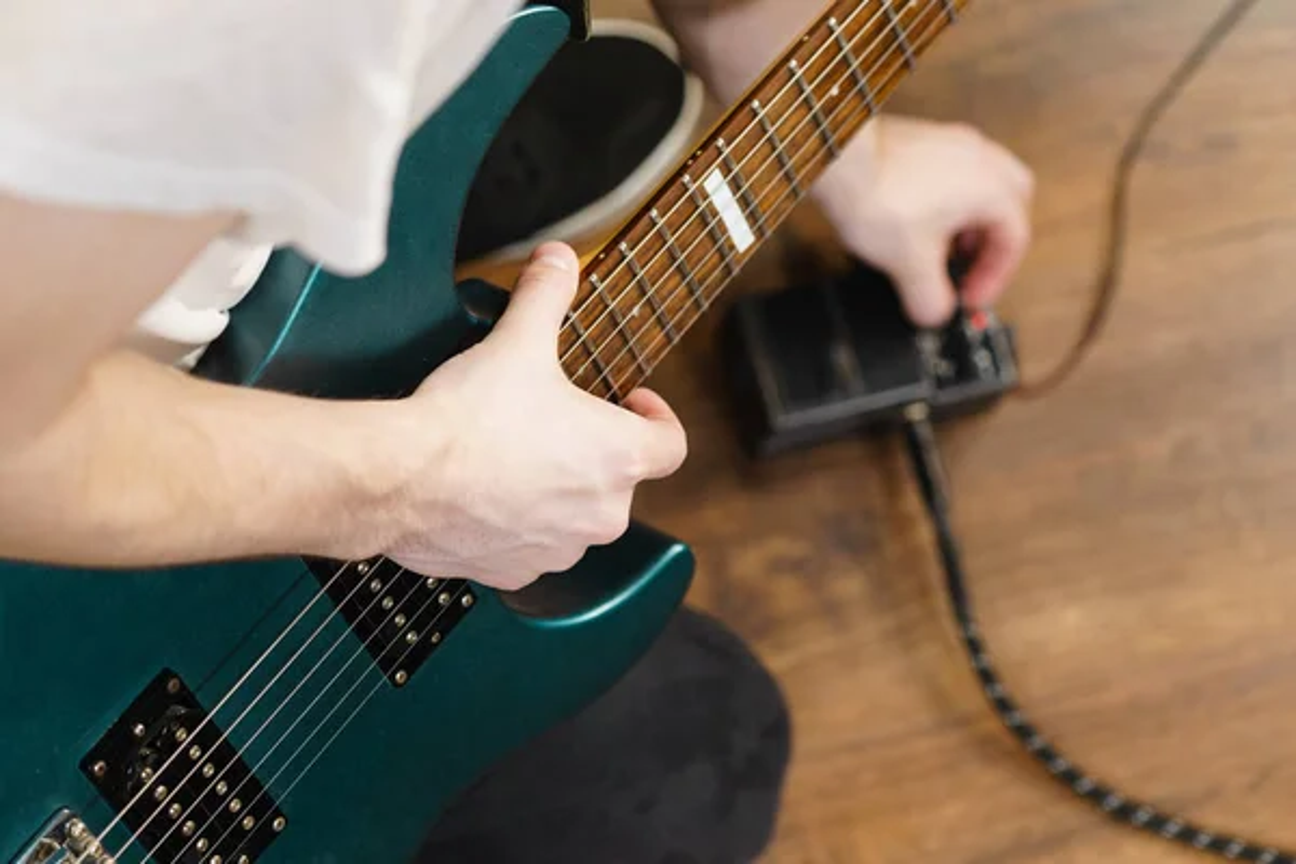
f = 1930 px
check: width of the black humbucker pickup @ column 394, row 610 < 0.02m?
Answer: No
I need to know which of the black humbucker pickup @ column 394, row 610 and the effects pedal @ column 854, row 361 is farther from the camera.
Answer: The effects pedal
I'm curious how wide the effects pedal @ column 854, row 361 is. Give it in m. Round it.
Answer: Roughly 0.07m
